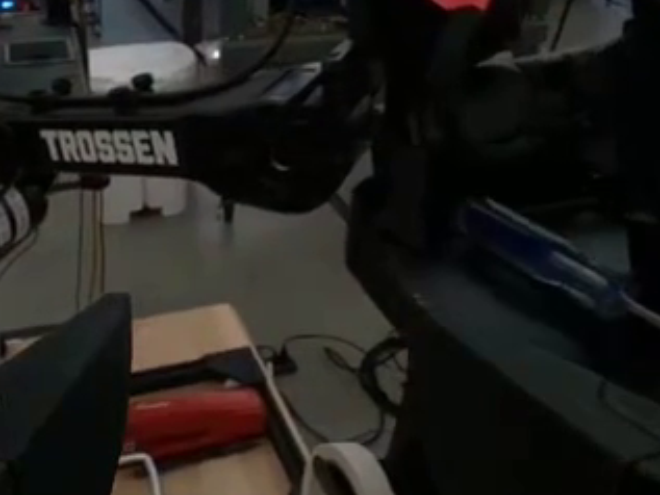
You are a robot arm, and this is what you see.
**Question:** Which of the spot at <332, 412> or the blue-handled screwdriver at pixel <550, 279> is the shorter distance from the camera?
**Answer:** the blue-handled screwdriver at pixel <550, 279>

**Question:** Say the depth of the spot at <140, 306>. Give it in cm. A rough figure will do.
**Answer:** 208 cm

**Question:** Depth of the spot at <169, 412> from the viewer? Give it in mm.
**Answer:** 695 mm

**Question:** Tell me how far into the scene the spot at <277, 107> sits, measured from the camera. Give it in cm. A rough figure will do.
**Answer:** 29 cm

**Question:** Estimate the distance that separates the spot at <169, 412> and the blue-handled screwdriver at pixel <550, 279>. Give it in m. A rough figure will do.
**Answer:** 0.46 m

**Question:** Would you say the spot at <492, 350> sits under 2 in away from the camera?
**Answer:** nope

